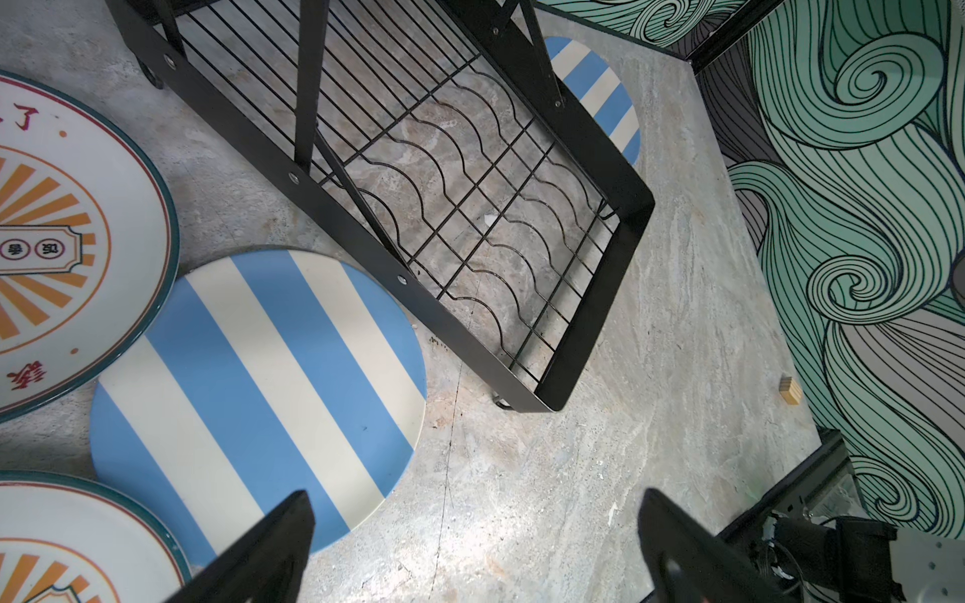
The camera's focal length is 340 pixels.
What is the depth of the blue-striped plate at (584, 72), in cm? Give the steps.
Real size ≈ 18.6 cm
Opposite edges: (554, 36), (640, 140)
Apparent size = sqrt((640 - 554)^2 + (140 - 36)^2) = 135 px
Distance from the camera = focal length * real size / apparent size = 340 * 18.6 / 135 = 46.8 cm
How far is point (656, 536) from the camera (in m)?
0.09
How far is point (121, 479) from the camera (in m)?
0.20
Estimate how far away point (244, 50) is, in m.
0.28
